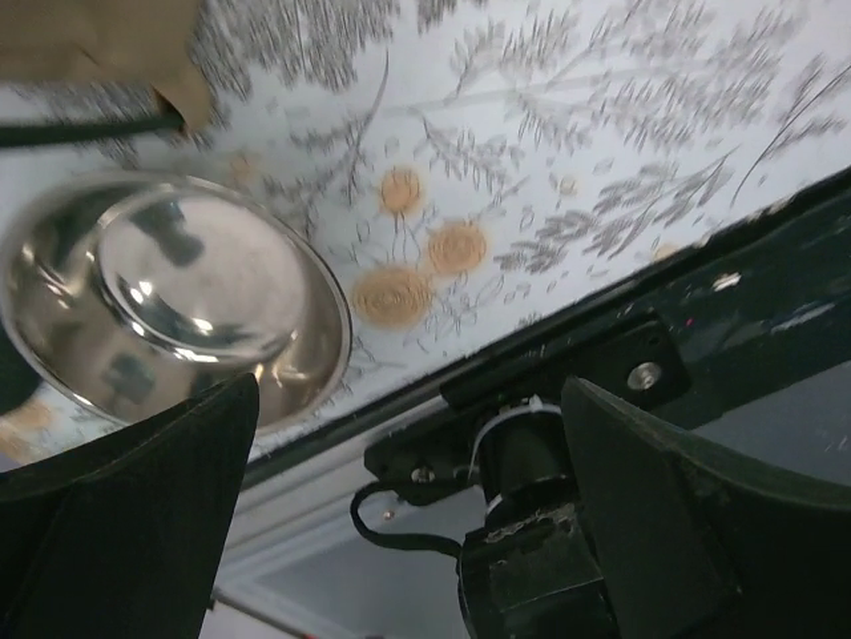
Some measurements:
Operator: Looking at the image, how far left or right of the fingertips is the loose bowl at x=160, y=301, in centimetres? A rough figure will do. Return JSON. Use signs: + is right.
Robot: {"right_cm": -12}
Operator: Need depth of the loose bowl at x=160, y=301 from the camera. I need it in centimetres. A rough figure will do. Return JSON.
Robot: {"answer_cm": 25}
